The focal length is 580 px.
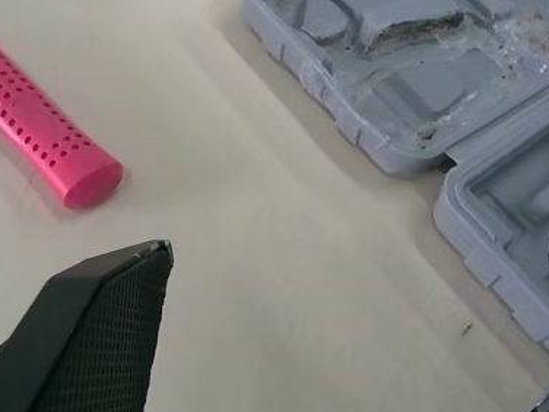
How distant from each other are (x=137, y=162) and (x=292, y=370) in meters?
0.094

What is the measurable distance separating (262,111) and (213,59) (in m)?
0.034

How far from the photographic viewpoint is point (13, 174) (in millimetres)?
204

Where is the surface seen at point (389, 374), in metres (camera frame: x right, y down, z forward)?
(0.037, 0.055, 0.184)

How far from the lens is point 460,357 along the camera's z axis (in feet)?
0.621

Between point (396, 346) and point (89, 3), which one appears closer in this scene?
point (396, 346)

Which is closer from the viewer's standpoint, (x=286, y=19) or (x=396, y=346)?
(x=396, y=346)

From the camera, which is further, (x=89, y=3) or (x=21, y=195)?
(x=89, y=3)

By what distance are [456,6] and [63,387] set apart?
26.2cm

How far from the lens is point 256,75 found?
0.248 metres

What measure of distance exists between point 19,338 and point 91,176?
13.3 centimetres

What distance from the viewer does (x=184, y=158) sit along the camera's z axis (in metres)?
0.219

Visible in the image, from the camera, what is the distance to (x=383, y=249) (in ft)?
0.684

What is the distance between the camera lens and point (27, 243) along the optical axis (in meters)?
0.191

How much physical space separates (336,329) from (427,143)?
8.9 cm

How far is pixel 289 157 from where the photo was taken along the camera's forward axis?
0.226 metres

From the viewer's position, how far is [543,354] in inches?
7.57

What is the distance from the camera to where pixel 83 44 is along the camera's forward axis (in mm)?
245

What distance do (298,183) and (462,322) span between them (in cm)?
7.9

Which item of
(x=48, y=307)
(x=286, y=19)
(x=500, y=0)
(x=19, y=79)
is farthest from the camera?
(x=500, y=0)

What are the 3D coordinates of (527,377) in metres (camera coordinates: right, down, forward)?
(0.086, 0.059, 0.188)

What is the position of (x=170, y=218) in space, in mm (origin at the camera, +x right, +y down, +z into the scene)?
(-36, 5, 204)

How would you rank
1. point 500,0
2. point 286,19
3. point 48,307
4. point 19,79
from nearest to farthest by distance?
point 48,307, point 19,79, point 286,19, point 500,0
